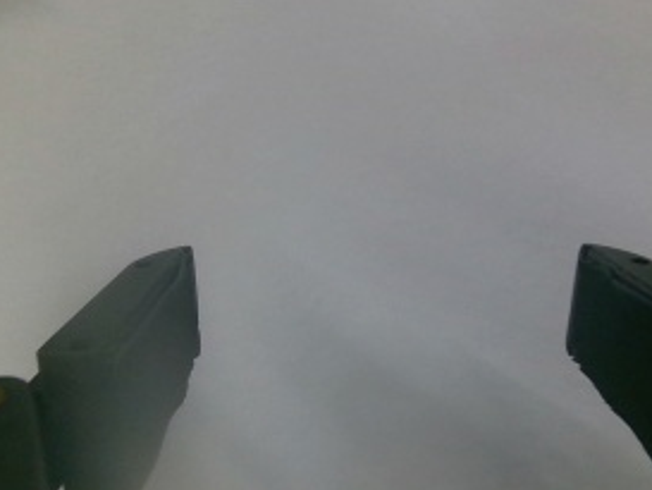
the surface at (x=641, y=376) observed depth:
3.1 in
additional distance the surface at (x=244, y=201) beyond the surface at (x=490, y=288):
1.1 in
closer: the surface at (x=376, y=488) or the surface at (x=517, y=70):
the surface at (x=376, y=488)
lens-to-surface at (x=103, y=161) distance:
7.4 in
